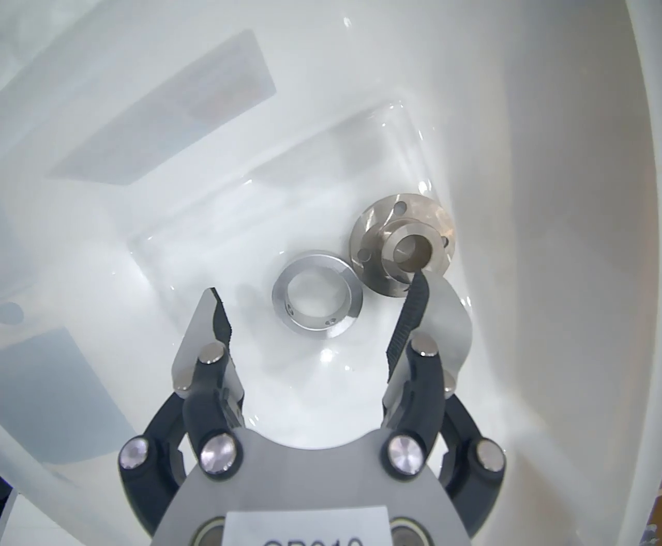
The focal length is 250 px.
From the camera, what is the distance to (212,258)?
15.2 centimetres

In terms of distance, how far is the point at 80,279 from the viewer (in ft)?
0.509

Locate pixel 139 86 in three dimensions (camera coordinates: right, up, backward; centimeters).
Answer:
(-9.9, 9.9, -12.3)

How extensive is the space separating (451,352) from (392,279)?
7.0 centimetres

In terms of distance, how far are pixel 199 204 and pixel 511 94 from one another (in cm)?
18.3

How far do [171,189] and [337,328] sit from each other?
12.9 cm

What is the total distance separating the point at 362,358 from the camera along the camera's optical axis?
17.3cm

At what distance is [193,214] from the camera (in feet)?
0.472

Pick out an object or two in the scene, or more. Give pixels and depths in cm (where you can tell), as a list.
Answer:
- flanged steel hub (401,251): 14.5 cm
- flat silver metal ring (282,300)
- clear plastic bin (542,206)

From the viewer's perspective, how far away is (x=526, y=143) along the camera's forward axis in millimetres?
130

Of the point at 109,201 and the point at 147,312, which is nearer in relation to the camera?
the point at 109,201

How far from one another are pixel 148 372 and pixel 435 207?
223mm

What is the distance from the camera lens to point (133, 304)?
0.161 m

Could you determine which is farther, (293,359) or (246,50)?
(293,359)

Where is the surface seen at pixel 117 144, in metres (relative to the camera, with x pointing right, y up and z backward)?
(-0.116, 0.072, -0.132)

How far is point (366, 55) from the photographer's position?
11.9cm

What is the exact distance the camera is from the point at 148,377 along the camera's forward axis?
177 mm

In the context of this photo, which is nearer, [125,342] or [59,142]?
[59,142]
